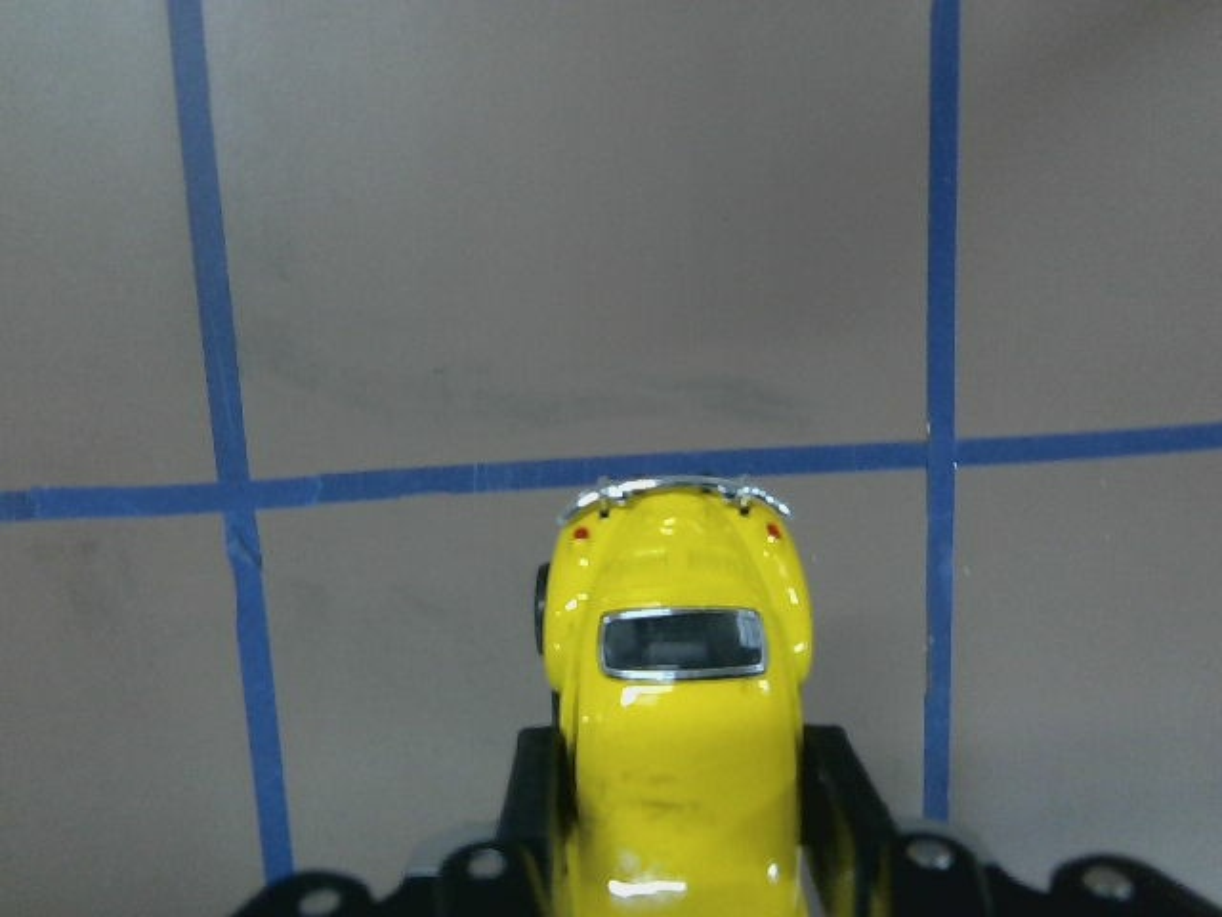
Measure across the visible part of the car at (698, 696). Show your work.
Real size ≈ 4.0 cm
Edge pixels: (556, 696), (799, 696)
Size in the image = 799 - 556 = 243 px
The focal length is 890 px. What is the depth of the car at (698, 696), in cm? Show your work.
Distance = focal length × real size / size in the image = 890 × 4.0 / 243 = 14.7 cm
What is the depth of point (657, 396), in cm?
29.9
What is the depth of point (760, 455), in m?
0.306
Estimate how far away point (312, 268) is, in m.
0.282
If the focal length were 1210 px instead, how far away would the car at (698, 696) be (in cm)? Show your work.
Distance = focal length × real size / size in the image = 1210 × 4.0 / 243 = 19.9 cm
